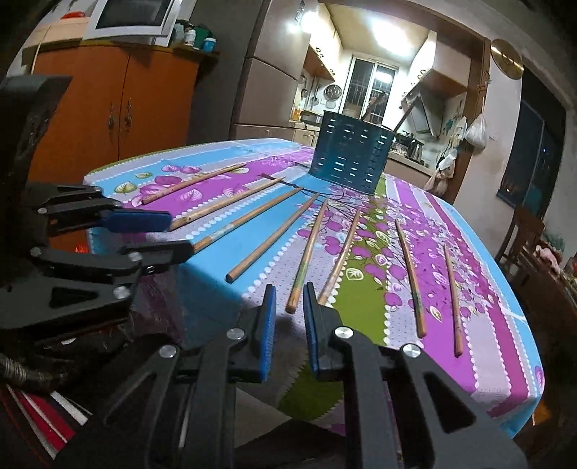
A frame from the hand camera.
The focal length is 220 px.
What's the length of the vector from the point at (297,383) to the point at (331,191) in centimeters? 31.6 centimetres.
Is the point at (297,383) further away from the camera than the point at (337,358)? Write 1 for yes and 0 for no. 1
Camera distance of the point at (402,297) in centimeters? 17.9 centimetres.
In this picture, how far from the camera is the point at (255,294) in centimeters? 14.9 centimetres.
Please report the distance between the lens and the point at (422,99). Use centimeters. 167.7 centimetres.
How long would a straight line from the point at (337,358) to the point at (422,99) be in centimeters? 261.0 centimetres.
